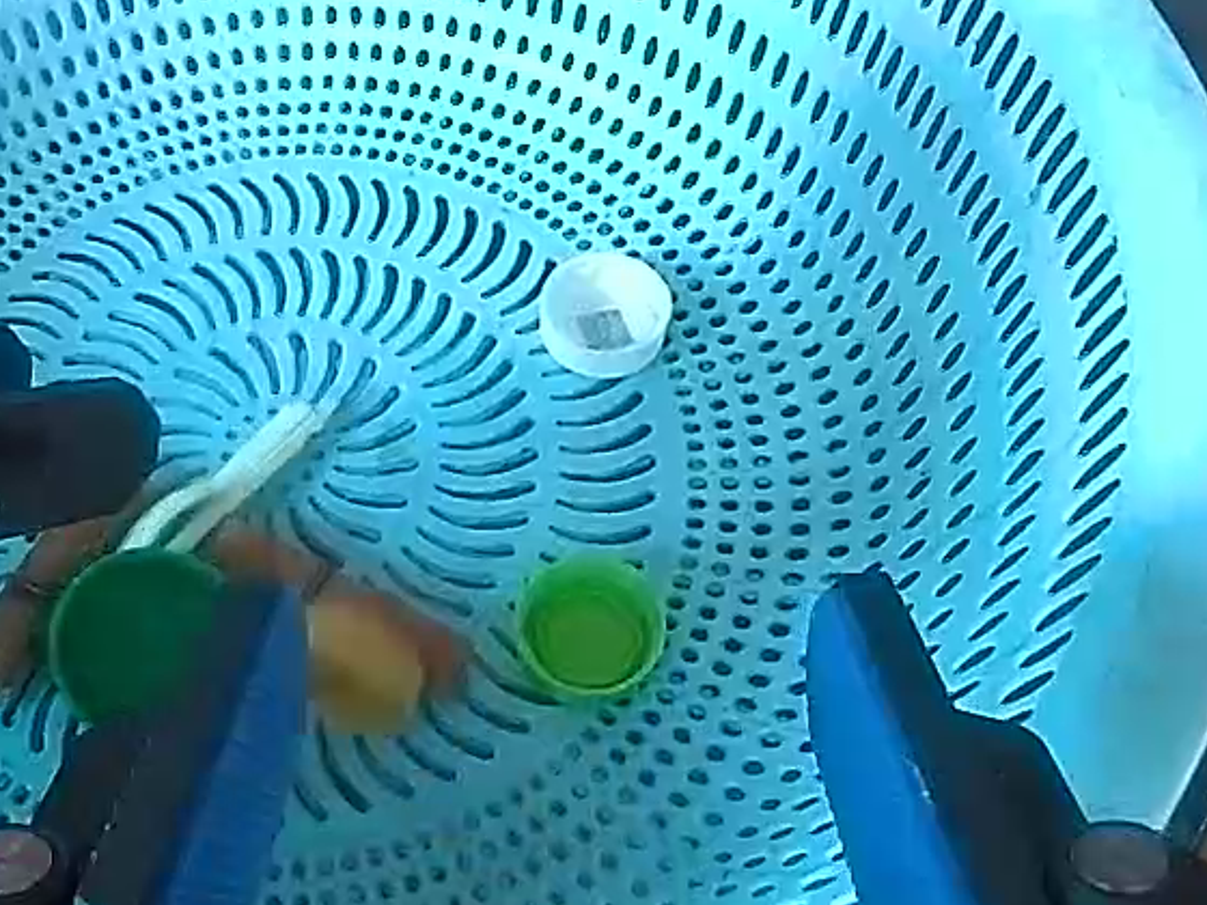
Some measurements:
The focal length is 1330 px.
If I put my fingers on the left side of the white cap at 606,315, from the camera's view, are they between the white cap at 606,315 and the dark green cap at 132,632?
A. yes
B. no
A.

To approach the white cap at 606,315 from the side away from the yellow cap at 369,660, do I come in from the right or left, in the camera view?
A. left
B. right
B.

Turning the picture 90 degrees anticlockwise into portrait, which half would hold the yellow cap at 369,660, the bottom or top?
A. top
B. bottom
B.

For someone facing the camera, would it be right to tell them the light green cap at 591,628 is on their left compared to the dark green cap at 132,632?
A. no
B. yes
B.

